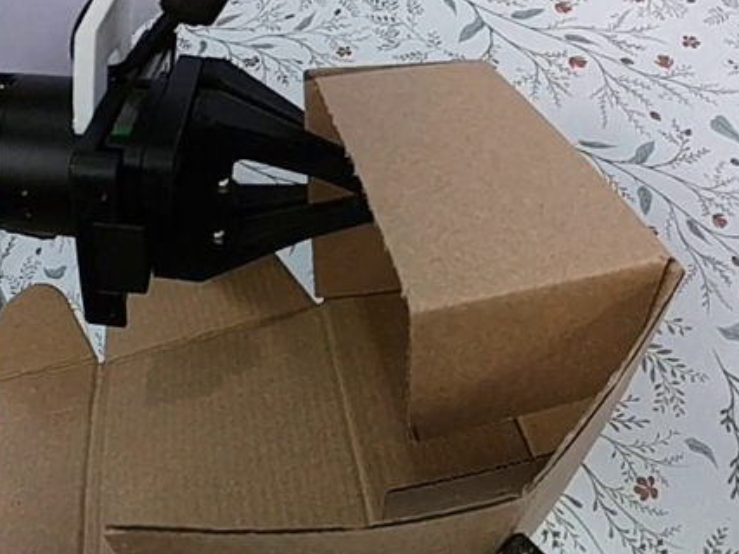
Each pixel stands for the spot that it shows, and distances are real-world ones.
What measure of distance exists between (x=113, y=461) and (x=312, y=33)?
1.454 feet

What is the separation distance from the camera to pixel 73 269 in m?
0.444

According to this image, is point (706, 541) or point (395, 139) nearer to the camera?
point (395, 139)

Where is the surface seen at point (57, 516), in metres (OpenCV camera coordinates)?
(-0.111, 0.088, 0.180)

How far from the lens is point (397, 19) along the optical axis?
0.506 m

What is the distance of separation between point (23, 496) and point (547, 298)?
199mm

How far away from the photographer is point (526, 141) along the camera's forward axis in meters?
0.143

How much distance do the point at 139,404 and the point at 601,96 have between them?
15.09 inches

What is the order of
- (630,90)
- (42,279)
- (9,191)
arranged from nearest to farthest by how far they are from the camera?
1. (9,191)
2. (630,90)
3. (42,279)

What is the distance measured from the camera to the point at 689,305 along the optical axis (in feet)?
1.072

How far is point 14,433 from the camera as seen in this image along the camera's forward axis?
0.208 m

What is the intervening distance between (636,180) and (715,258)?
7.7 cm

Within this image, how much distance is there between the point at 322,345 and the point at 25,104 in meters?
0.138

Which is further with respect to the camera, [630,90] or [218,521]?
[630,90]

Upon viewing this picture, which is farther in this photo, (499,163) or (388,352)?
(388,352)

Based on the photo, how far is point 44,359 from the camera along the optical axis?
0.231 metres

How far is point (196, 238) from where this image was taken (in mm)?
184

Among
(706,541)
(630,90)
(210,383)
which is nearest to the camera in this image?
(210,383)

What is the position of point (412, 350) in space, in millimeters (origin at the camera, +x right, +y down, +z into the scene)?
(8, 13, 107)

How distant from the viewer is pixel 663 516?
27.5cm

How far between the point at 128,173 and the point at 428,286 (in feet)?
0.284

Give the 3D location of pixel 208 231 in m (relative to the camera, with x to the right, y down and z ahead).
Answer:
(-0.052, -0.015, 0.184)

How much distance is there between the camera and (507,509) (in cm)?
8.3
